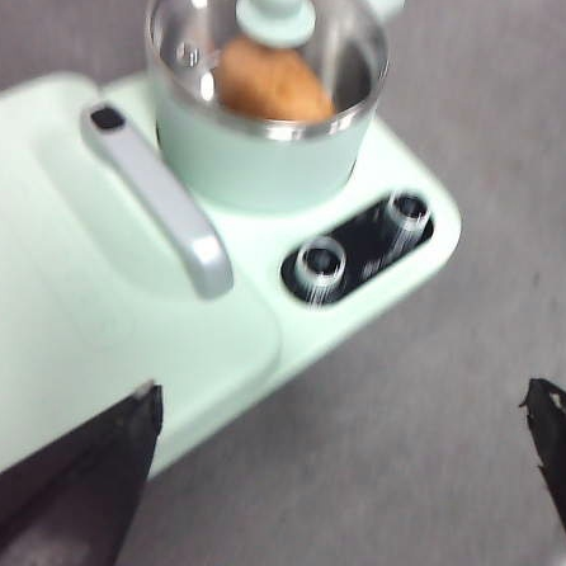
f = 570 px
In the end effector frame, the vertical misalignment between the approach axis and the orange-brown potato seen at [269, 80] is 50 mm up.
Along the tool axis, the orange-brown potato seen at [269, 80] sits beyond the tool tip by 284 mm.
Laterally, the orange-brown potato seen at [269, 80] lies away from the gripper tips by 50 mm to the left.
